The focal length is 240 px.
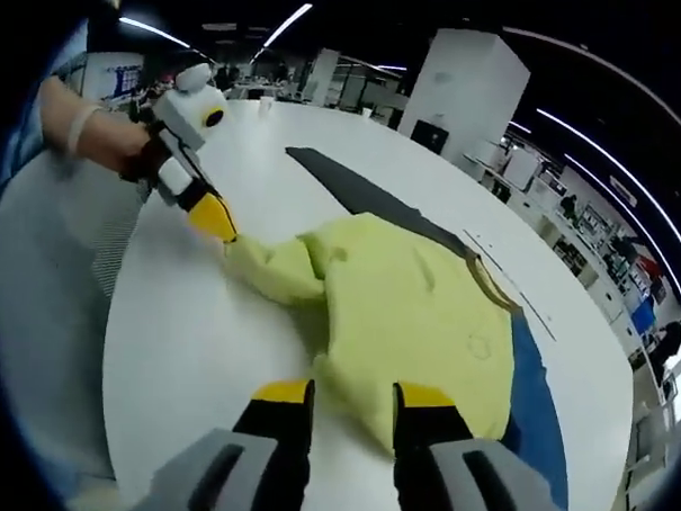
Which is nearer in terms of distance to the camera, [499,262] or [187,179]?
[187,179]

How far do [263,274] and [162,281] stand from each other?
4.05 inches

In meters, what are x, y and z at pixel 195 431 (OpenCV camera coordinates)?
(-0.095, 0.110, 0.099)

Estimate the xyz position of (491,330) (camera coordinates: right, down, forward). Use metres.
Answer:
(0.183, 0.089, 0.236)

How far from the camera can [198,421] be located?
105 mm

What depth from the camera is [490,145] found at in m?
1.921

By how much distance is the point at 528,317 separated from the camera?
0.288 meters

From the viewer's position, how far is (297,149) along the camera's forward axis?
534 millimetres

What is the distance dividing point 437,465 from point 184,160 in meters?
0.254

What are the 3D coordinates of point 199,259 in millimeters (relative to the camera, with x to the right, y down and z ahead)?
(-141, 2, 208)

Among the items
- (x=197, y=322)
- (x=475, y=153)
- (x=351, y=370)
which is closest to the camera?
(x=351, y=370)

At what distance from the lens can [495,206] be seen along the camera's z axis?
74.6cm

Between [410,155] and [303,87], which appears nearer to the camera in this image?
[410,155]

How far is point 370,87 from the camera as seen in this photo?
15.023 ft

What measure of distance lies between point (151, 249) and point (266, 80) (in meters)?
5.734

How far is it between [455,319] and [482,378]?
7.4cm

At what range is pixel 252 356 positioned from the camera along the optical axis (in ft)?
0.512

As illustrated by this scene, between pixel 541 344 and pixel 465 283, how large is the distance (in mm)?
174

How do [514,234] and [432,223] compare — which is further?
[514,234]

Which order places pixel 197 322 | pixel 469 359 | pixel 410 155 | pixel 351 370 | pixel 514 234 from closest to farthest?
pixel 351 370 → pixel 197 322 → pixel 469 359 → pixel 514 234 → pixel 410 155

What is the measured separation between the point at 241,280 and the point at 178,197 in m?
0.096

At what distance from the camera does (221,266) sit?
0.691ft

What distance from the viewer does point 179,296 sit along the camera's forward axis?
17.1 centimetres
